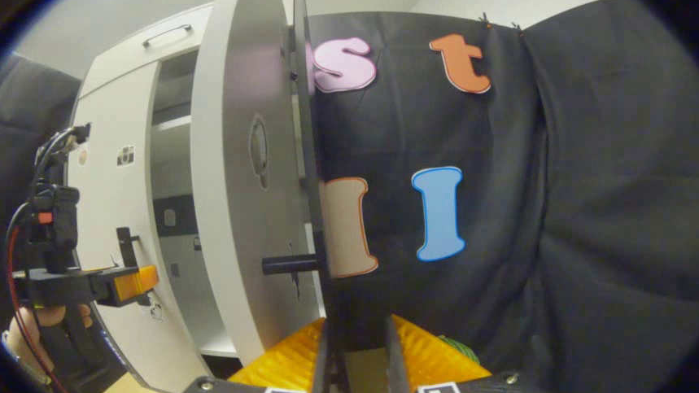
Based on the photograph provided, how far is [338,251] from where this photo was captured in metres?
0.721

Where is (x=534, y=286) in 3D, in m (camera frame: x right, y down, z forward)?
(0.748, 0.399, 0.801)

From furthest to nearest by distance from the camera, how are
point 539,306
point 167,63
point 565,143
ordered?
point 539,306, point 565,143, point 167,63

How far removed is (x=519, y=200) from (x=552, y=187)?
0.483ft

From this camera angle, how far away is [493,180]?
0.752 m

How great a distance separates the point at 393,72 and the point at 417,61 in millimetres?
99

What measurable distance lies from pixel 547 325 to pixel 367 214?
960 mm

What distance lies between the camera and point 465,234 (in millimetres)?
770

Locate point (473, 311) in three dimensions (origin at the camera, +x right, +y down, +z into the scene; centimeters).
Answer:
(46.7, 48.2, 81.4)

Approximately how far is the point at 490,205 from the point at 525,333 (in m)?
0.761

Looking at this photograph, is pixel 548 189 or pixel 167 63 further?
pixel 548 189

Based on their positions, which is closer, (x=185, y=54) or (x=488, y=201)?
(x=185, y=54)

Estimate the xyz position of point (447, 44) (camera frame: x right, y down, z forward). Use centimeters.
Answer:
(32.4, -58.4, 69.1)

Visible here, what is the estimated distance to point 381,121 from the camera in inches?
27.89

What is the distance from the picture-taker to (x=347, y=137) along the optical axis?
2.316 ft

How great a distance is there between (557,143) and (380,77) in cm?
64.2

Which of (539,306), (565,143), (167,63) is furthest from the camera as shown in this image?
(539,306)

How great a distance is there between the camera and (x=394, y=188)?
0.727 m

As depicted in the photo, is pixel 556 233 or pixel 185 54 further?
pixel 556 233

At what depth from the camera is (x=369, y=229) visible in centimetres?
73.2

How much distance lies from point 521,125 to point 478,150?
206 mm

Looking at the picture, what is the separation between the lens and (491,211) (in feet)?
2.490

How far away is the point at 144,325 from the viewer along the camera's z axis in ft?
1.039
